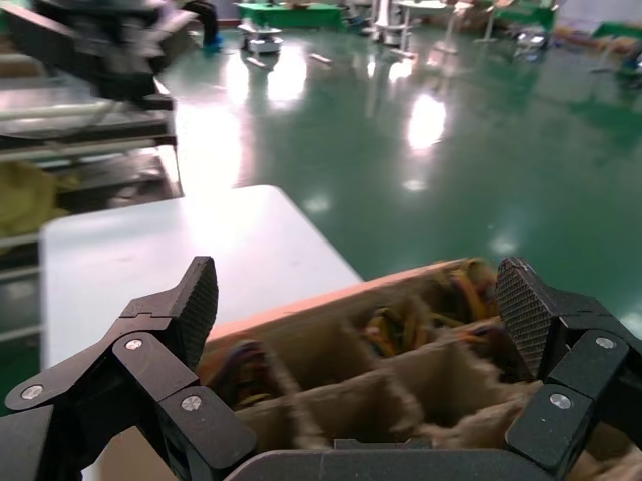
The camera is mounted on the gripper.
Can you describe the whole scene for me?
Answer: A black two-fingered gripper is over an open cardboard box split into compartments, some of which hold bundles that look like colourful wires. A white tabletop sits beside the box. Behind them is a large room with a shiny green floor and blurry tables and equipment in the distance.
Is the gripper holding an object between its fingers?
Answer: No, there is nothing held between its fingers.
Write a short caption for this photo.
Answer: Gripper above a divided cardboard box
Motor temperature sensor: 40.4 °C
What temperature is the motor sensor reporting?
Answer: The motor sensor is reporting 40.4 °C.
Looking at this photo, what's the depth of the white table at 179,242 in cm? Number only.
Answer: 99.0
